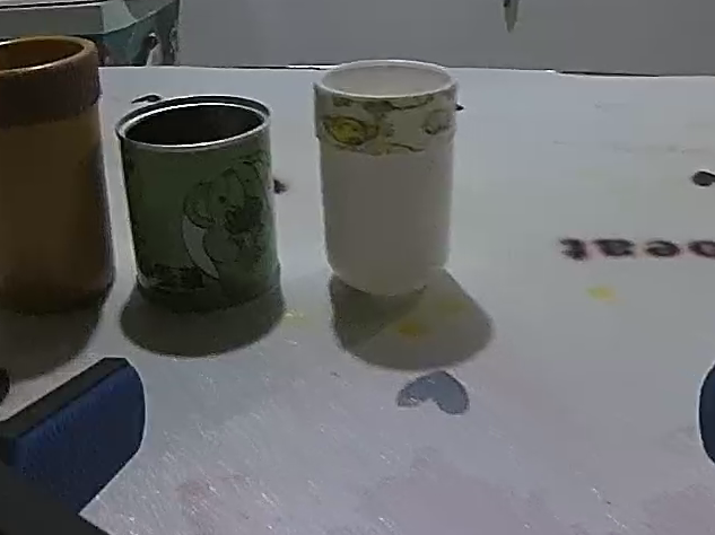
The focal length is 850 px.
Input: So how far away from us is the brown-sleeved cup located at 25,97 in this picture? In m, please. Leave out the unit.
Output: 0.335
Input: Please work out how wide the green cup located at 194,154 is. In m, please. Leave out the unit.
Output: 0.068
